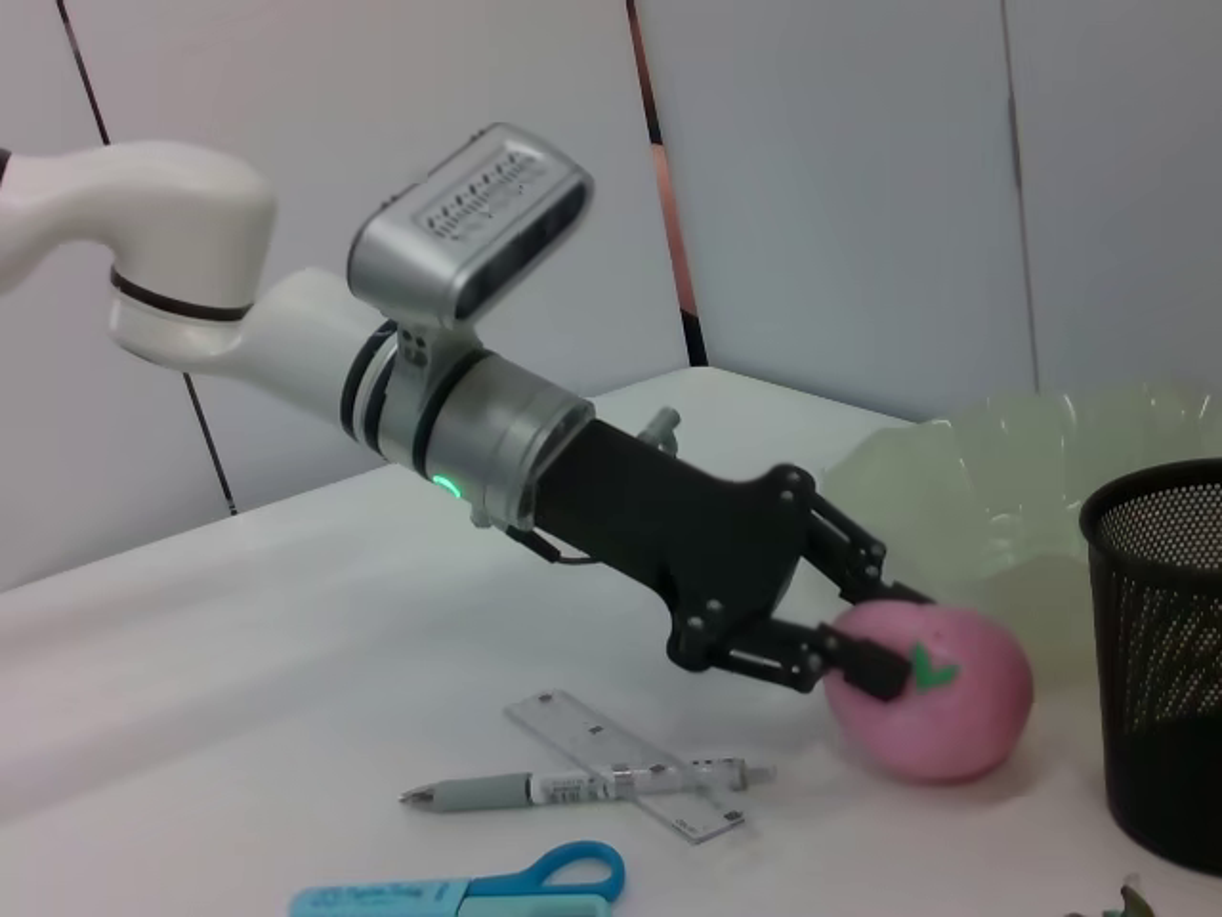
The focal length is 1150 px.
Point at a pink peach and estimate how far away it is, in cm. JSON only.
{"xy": [949, 702], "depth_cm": 39.3}
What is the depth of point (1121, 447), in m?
0.584
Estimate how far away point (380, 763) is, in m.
0.506
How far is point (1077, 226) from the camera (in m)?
0.608
